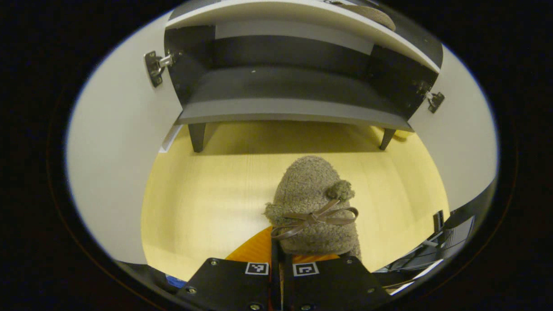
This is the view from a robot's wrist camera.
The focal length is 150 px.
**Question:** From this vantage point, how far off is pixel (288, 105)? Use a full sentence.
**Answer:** Pixel (288, 105) lies at roughly 19.0 cm from the camera.

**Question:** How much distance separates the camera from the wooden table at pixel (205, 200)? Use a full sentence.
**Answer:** Relative to the camera, the wooden table at pixel (205, 200) sits at a depth of 21.3 cm.

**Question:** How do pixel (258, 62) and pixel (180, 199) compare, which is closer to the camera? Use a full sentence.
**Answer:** In the comparison between pixel (258, 62) and pixel (180, 199), the closer to the camera is pixel (180, 199).

